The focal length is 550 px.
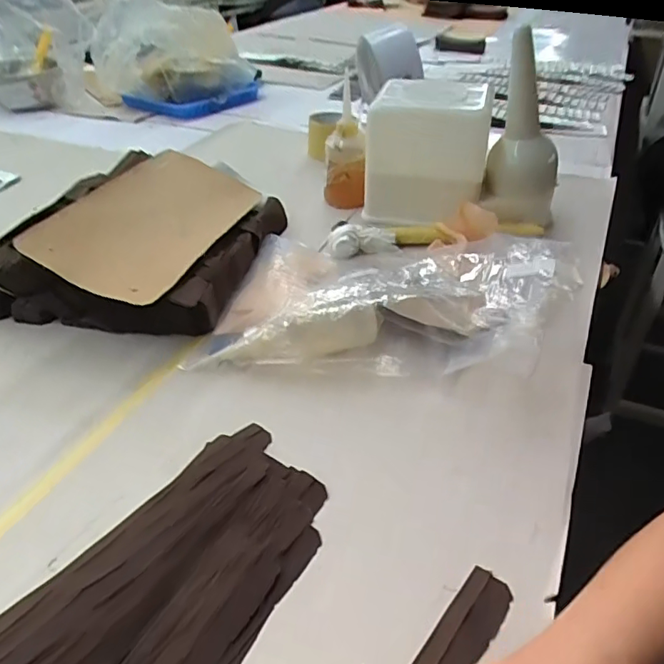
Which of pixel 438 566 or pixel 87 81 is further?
pixel 87 81

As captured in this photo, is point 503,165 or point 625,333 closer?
point 503,165

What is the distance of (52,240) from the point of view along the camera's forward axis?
1.749 ft

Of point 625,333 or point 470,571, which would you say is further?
point 625,333

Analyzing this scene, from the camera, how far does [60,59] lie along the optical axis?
1.251 meters

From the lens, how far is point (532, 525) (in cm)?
37.8

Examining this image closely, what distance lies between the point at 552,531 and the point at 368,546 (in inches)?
4.94

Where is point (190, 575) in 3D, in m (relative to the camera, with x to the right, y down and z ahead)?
(-0.088, 0.152, 0.343)

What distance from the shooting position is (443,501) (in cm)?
39.9

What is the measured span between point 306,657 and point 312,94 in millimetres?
1533

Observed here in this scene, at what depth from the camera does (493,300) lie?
49.5cm

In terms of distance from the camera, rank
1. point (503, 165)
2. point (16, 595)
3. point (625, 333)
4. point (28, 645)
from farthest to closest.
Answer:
point (625, 333), point (503, 165), point (16, 595), point (28, 645)

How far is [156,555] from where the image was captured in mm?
354

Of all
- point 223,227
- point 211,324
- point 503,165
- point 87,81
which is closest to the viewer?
point 211,324

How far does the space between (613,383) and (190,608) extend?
4.985 ft

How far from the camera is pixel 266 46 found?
2.398 meters

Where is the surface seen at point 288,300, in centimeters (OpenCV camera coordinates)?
(-4.1, -2.9, 51.1)

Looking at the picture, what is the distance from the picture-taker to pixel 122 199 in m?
0.615

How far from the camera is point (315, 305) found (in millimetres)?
510

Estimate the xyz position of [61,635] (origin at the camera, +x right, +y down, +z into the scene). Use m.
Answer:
(-0.153, 0.173, 0.312)

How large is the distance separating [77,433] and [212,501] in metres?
0.168

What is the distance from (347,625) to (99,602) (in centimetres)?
15.0

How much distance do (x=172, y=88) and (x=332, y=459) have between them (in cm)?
106.8
